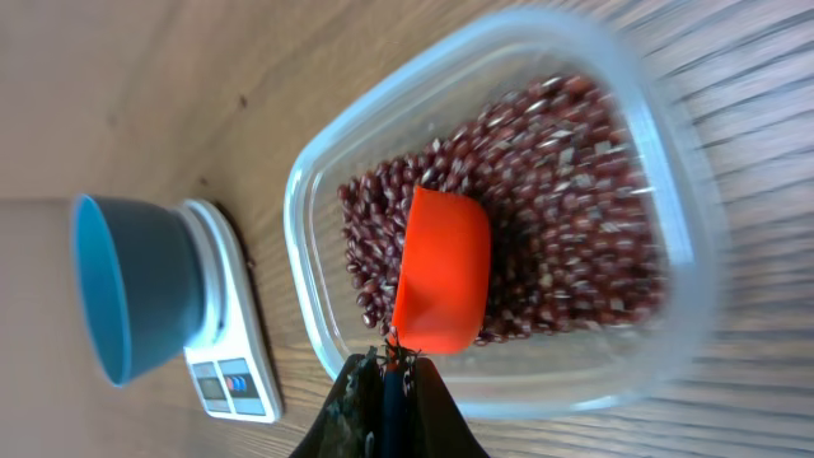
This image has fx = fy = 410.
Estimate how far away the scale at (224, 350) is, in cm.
39.0
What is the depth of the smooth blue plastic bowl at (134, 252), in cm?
33.6
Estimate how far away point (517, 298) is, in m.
0.163
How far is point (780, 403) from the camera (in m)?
0.138
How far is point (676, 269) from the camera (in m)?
0.095
